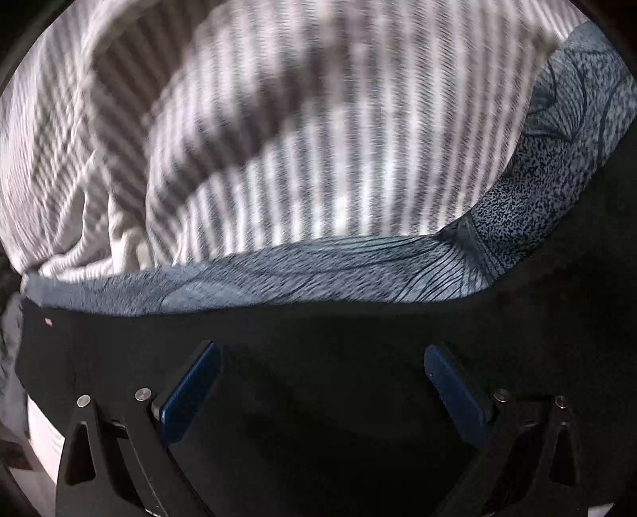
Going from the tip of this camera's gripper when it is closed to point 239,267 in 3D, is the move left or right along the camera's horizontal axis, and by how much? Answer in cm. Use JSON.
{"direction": "left", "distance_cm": 6.7}

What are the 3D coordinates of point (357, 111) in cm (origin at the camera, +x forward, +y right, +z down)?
(13.6, 2.4, -10.5)

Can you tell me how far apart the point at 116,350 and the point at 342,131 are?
26.8 centimetres

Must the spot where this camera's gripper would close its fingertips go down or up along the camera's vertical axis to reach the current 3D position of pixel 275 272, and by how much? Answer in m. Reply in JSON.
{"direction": "up", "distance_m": 0.033}

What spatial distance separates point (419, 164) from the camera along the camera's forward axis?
5.86 inches

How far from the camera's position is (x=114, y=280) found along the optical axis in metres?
0.211

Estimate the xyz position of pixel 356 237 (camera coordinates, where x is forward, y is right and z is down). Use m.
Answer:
(0.181, 0.027, -0.025)

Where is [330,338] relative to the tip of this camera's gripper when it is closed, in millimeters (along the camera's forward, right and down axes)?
(16, 6, 7)

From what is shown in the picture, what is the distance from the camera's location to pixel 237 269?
0.647 ft

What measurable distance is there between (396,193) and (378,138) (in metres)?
0.041

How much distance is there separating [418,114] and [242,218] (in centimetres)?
15.3

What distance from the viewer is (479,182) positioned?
151 millimetres

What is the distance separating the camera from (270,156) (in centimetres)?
15.8

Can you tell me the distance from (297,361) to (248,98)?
0.176 meters

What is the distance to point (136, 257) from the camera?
0.705ft

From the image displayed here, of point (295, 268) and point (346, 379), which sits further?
point (295, 268)

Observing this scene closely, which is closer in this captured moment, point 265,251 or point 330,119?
point 330,119

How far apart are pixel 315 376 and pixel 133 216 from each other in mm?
246

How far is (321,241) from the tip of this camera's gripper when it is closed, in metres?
0.082

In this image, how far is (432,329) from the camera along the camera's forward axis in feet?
0.448

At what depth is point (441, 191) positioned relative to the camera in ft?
0.516

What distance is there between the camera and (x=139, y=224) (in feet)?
0.714

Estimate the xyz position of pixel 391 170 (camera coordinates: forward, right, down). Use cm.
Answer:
(15.4, 4.9, -6.9)

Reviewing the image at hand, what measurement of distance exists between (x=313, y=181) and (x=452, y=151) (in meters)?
0.104
